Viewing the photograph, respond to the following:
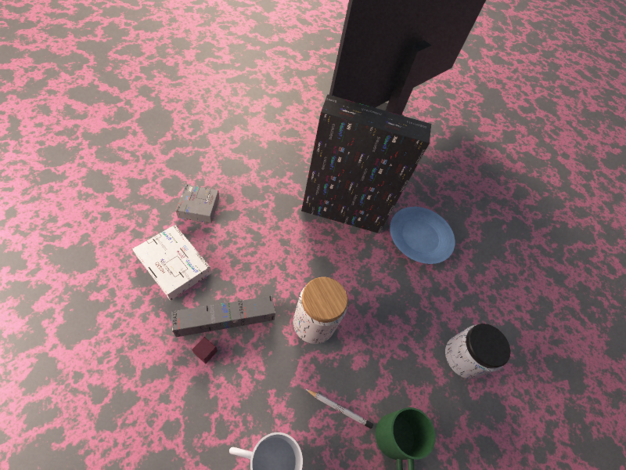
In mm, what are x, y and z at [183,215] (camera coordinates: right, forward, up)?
(-298, 839, 44)

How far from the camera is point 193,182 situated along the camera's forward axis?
0.910 meters

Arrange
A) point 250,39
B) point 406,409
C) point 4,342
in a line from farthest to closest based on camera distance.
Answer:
point 250,39 > point 4,342 > point 406,409

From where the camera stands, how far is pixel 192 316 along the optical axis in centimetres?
69.2

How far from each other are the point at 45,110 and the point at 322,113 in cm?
79.7

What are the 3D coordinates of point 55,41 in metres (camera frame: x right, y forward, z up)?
(-0.788, 1.114, 0.592)

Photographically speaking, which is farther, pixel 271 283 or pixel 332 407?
pixel 271 283

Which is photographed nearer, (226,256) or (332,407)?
(332,407)

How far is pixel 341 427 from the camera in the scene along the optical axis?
66.8cm

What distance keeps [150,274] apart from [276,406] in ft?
1.217

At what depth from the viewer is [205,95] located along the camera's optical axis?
3.546 ft

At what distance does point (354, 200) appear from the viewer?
82.6 centimetres

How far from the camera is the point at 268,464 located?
619mm

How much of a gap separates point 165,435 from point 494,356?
60.3 centimetres

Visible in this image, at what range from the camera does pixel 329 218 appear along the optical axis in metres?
0.907

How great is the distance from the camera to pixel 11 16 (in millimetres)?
1147

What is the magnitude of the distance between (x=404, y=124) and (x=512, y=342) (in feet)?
1.752
